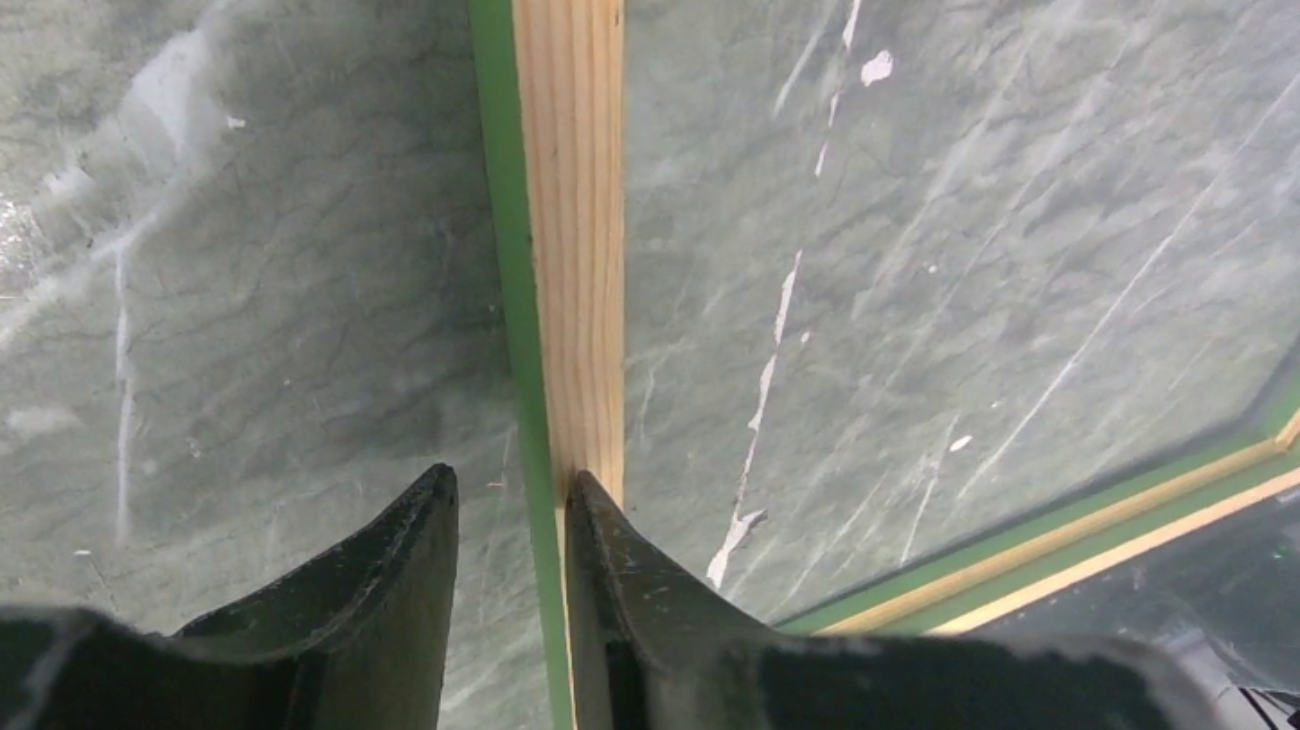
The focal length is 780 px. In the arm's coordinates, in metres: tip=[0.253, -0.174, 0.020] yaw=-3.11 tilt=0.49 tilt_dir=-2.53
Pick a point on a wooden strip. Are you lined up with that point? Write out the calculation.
Wooden strip: pixel (1293, 477)
Where the gripper would land: (482, 434)
Offset right in the picture ≈ 0.376 m
Offset up in the picture ≈ -0.131 m
Picture right, in the arm's axes = (cos(yaw), sin(yaw)) = (cos(-3.11), sin(-3.11)) = (-1.000, -0.032)
Picture up, in the arm's axes = (-sin(yaw), cos(yaw)) = (0.032, -1.000)
Move = offset right × picture right + offset up × picture up = 0.376 × (-1.000, -0.032) + (-0.131) × (0.032, -1.000) = (-0.380, 0.119) m
New position = tip + move = (0.253, -0.174) + (-0.380, 0.119) = (-0.127, -0.055) m
Length of the move = √((-0.380)² + 0.119²) = 0.398 m
Lined up (within 0.02 m)? 0.398 ≥ 0.02, so no
